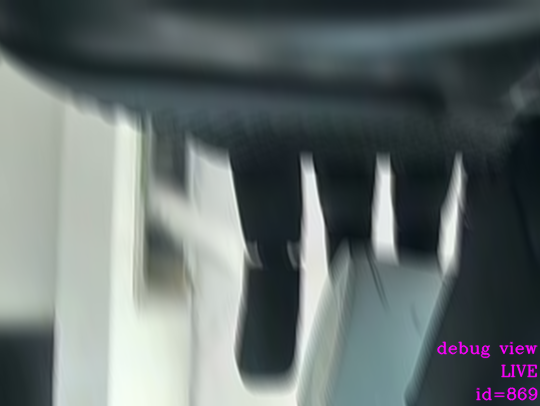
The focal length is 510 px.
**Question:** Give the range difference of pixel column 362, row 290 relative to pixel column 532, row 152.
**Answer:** 0.062 m

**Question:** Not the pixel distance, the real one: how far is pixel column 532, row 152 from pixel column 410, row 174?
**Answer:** 0.095 m

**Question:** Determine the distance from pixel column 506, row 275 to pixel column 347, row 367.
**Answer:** 0.057 m

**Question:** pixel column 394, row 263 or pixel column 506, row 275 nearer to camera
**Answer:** pixel column 506, row 275

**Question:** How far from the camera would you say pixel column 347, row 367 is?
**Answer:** 0.110 m

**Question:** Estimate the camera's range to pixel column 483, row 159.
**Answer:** 0.114 m

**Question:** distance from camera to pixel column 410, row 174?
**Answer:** 0.156 m

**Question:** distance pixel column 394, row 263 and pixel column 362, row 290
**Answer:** 0.015 m

